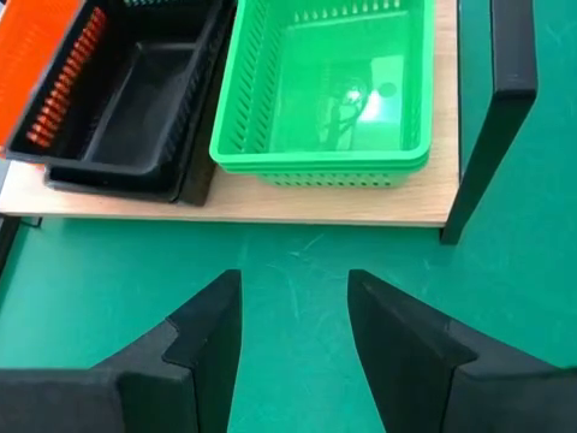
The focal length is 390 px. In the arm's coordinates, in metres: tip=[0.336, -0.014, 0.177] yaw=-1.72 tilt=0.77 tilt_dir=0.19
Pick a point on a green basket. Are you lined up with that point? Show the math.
Green basket: at (323, 116)
Where the gripper would land if lowered straight down: (353, 336)
Offset right in the picture ≈ -0.004 m
Offset up in the picture ≈ 0.145 m
Picture right, in the arm's axes = (cos(yaw), sin(yaw)) = (cos(-1.72), sin(-1.72)) = (-0.149, -0.989)
Picture up, in the arm's axes = (-sin(yaw), cos(yaw)) = (0.989, -0.149)
Move = offset right × picture right + offset up × picture up = -0.004 × (-0.149, -0.989) + 0.145 × (0.989, -0.149) = (0.144, -0.018) m
Goal = tip + move = (0.336, -0.014) + (0.144, -0.018) = (0.480, -0.032) m
Distance to move = √(0.144² + (-0.018)²) = 0.145 m
Lined up (within 0.02 m)? 0.145 ≥ 0.02, so no
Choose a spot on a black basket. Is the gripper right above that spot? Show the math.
Black basket: at (105, 122)
Where the gripper would land if lowered straight down: (353, 336)
Offset right in the picture ≈ -0.192 m
Offset up in the picture ≈ 0.179 m
Picture right, in the arm's axes = (cos(yaw), sin(yaw)) = (cos(-1.72), sin(-1.72)) = (-0.149, -0.989)
Picture up, in the arm's axes = (-sin(yaw), cos(yaw)) = (0.989, -0.149)
Move = offset right × picture right + offset up × picture up = -0.192 × (-0.149, -0.989) + 0.179 × (0.989, -0.149) = (0.206, 0.163) m
Goal = tip + move = (0.336, -0.014) + (0.206, 0.163) = (0.542, 0.149) m
Distance to move = √(0.206² + 0.163²) = 0.263 m
Lined up (within 0.02 m)? 0.263 ≥ 0.02, so no
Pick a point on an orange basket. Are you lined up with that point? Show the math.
Orange basket: at (30, 30)
Where the gripper would land if lowered straight down: (353, 336)
Offset right in the picture ≈ -0.260 m
Offset up in the picture ≈ 0.269 m
Picture right, in the arm's axes = (cos(yaw), sin(yaw)) = (cos(-1.72), sin(-1.72)) = (-0.149, -0.989)
Picture up, in the arm's axes = (-sin(yaw), cos(yaw)) = (0.989, -0.149)
Move = offset right × picture right + offset up × picture up = -0.260 × (-0.149, -0.989) + 0.269 × (0.989, -0.149) = (0.305, 0.217) m
Goal = tip + move = (0.336, -0.014) + (0.305, 0.217) = (0.641, 0.203) m
Distance to move = √(0.305² + 0.217²) = 0.374 m
Lined up (within 0.02 m)? 0.374 ≥ 0.02, so no
